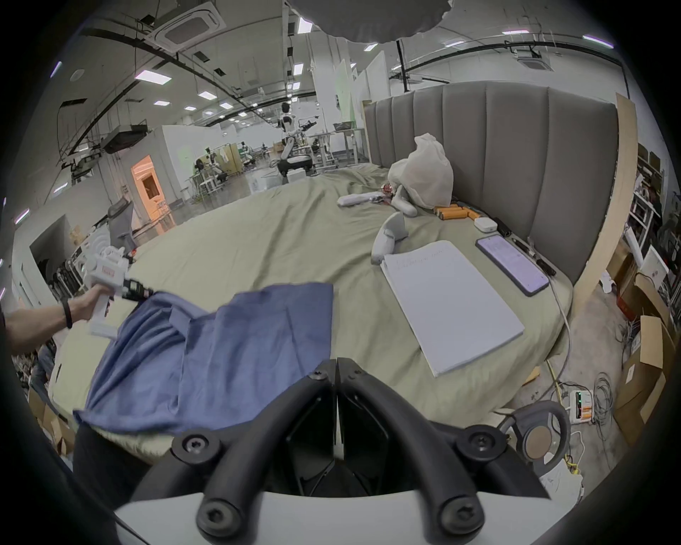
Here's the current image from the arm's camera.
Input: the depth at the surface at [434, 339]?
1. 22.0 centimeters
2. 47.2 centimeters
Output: 1. 22.0 centimeters
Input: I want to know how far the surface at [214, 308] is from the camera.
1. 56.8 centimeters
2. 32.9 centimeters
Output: 2. 32.9 centimeters
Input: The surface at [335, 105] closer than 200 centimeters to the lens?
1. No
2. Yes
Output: 1. No
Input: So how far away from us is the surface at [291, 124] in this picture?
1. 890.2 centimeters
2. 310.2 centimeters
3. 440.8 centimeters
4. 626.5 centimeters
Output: 2. 310.2 centimeters
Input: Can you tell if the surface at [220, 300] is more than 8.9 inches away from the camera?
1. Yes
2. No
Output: 1. Yes
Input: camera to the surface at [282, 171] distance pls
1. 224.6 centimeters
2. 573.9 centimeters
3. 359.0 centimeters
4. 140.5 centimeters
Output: 3. 359.0 centimeters
